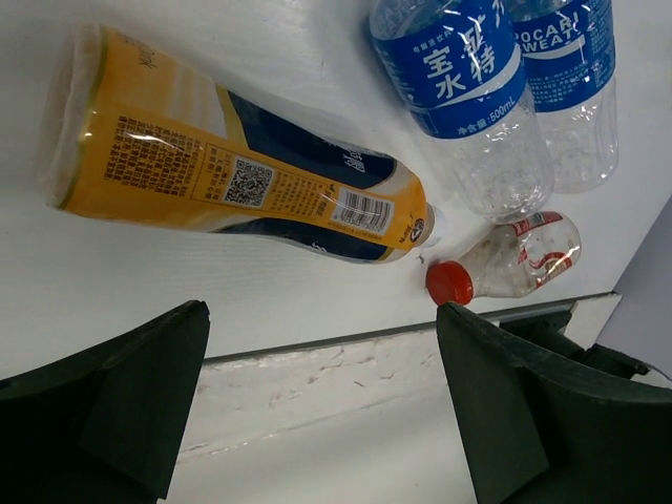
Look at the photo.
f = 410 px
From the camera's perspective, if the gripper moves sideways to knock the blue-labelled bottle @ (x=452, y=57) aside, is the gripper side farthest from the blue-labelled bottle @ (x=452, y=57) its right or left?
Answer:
Left
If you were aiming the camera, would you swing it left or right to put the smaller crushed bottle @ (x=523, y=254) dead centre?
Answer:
Right
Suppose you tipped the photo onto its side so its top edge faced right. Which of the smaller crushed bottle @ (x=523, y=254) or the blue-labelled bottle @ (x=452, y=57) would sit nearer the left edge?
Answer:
The smaller crushed bottle
